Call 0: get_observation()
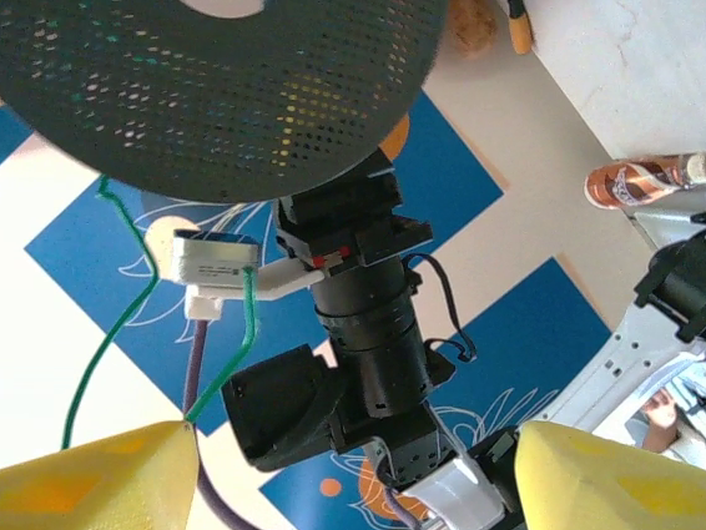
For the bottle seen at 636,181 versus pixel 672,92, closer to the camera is pixel 672,92.
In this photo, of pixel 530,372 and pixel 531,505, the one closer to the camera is pixel 531,505.
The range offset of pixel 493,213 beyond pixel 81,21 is 0.568 m.
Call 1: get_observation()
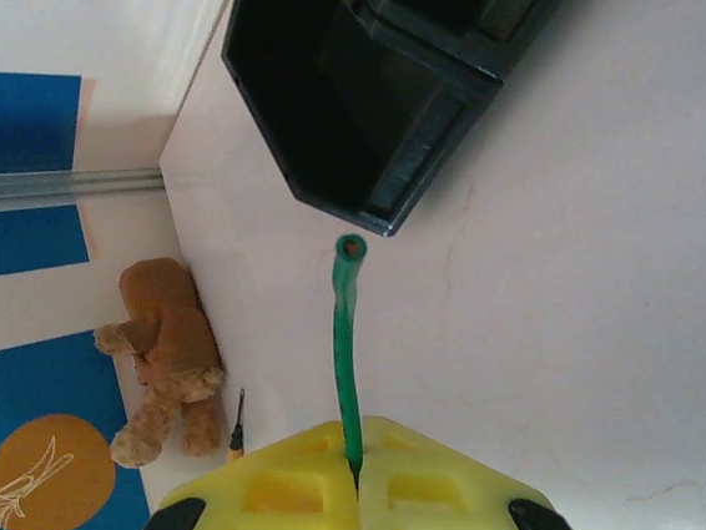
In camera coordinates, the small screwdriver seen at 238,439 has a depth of 0.700 m.
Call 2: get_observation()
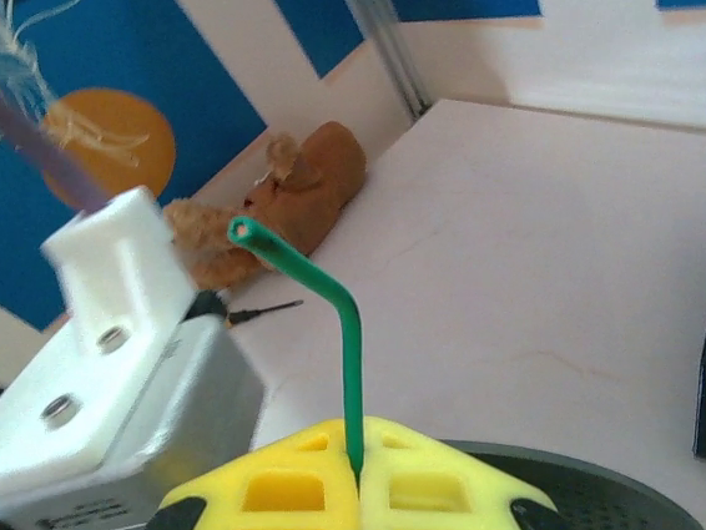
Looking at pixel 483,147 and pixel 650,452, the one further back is pixel 483,147.
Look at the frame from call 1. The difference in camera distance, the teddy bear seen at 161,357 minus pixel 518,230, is 0.404 m.
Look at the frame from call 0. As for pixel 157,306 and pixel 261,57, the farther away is pixel 157,306.
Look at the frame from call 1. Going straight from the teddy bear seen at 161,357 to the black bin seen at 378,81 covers 0.507 m.
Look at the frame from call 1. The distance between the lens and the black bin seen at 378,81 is 0.337 m.
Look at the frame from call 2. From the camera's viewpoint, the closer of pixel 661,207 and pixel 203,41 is pixel 661,207.
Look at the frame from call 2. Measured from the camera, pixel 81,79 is 0.563 m away.
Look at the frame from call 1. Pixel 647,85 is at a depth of 0.205 m.
